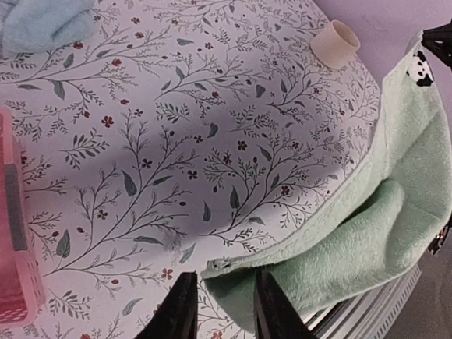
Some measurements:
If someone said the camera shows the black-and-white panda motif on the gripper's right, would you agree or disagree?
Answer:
agree
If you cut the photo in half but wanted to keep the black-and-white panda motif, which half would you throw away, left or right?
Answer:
left
